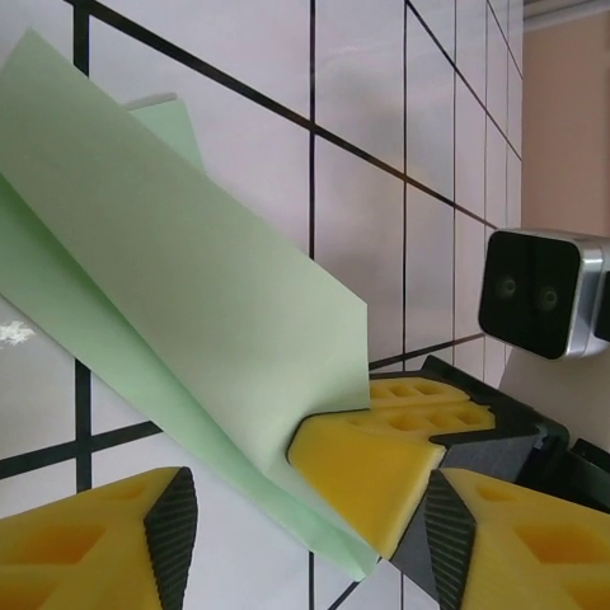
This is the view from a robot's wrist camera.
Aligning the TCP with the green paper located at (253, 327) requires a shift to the left.
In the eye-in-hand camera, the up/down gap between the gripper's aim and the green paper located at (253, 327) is 1.3 centimetres up.
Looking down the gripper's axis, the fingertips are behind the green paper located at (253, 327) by 4.0 centimetres.
